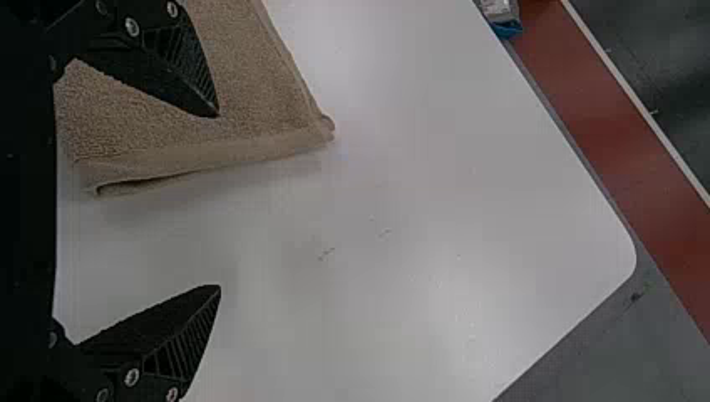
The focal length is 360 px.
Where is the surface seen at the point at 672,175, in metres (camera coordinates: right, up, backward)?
(1.921, 0.150, -2.218)

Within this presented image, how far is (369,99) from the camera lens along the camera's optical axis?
0.317 m

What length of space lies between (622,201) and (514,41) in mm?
1090

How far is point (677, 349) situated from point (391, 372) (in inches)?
78.61

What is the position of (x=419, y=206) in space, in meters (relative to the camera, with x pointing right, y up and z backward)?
(0.047, -0.006, -0.291)

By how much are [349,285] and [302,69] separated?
180 millimetres

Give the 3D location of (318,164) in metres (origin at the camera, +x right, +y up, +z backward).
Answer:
(-0.031, 0.026, -0.271)

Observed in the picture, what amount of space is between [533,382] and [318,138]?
4.390 ft

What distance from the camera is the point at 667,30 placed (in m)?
3.229

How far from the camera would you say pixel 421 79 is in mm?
354

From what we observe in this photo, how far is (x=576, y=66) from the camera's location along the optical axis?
232.4cm

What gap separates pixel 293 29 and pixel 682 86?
368.5cm

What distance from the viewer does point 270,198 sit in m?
0.246

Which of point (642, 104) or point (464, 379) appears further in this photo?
point (642, 104)

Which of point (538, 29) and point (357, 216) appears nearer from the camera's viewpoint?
point (357, 216)

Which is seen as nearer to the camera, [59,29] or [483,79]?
[59,29]

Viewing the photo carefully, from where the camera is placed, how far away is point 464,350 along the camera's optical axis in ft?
0.840

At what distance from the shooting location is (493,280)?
0.291 metres

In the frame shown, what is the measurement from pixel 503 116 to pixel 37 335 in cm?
38.9

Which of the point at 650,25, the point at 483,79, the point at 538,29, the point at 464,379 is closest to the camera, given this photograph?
the point at 464,379

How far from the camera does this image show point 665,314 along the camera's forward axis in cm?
164.5

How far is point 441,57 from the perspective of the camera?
379 mm

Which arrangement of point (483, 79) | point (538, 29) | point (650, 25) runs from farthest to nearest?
point (650, 25) > point (538, 29) > point (483, 79)
